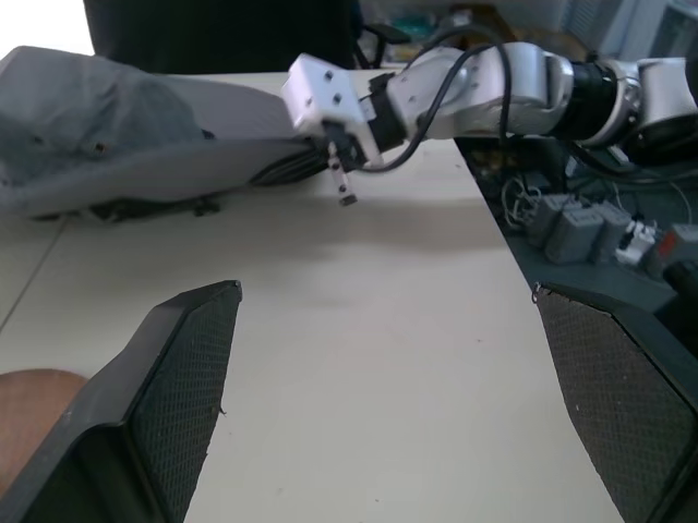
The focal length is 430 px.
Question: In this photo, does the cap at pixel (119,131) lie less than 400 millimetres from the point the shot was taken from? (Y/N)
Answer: Y

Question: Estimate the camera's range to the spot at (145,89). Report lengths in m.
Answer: 0.334

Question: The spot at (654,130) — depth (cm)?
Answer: 32.8

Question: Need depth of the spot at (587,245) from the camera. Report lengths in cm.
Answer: 134.5

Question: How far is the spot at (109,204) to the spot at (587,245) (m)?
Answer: 1.374

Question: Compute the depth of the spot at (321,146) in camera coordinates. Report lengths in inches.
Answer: 12.5

